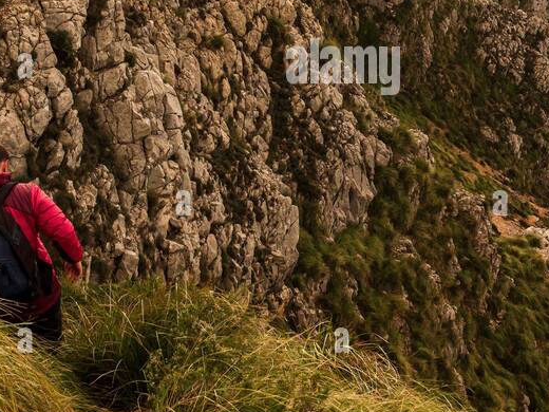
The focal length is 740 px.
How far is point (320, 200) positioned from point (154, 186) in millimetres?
10029

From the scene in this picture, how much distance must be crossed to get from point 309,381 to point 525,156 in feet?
179

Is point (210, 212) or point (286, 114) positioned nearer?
point (210, 212)

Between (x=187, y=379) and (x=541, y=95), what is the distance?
5777cm

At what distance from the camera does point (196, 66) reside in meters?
22.5

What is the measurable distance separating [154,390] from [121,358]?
49cm

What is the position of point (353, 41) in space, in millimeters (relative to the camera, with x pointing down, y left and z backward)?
(-12304, -5929, -54024)

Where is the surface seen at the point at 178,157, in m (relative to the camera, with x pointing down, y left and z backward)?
(-1.23, 2.32, -18.56)

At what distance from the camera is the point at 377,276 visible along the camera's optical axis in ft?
87.1

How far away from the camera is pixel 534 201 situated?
56493mm

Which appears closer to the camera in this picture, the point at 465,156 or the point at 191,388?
the point at 191,388

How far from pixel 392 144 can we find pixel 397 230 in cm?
485

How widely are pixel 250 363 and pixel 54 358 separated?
5.95 feet

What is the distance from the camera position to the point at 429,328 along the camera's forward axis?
1012 inches

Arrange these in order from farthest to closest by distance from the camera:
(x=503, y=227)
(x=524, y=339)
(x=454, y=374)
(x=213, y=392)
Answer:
(x=503, y=227) → (x=524, y=339) → (x=454, y=374) → (x=213, y=392)

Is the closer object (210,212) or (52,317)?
(52,317)

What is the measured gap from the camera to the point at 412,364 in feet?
77.2

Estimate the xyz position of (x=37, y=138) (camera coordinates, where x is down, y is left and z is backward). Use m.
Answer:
(-1.33, 4.50, -14.57)

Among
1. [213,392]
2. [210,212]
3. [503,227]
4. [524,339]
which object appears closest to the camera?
[213,392]

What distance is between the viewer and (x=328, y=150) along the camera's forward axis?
27378mm

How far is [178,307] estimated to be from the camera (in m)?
7.64

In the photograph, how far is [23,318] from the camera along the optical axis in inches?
282

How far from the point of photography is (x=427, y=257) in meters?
29.2
